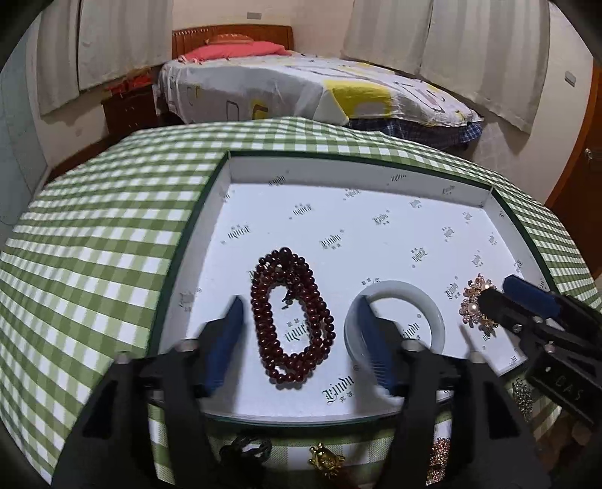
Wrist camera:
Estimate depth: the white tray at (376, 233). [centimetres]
19.0 centimetres
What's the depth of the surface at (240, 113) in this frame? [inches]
24.9 inches
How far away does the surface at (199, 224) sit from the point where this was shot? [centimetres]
15.1 centimetres
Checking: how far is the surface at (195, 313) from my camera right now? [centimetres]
13.0 centimetres
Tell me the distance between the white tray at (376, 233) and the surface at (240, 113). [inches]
25.5 inches
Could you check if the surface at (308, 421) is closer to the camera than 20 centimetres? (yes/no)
yes
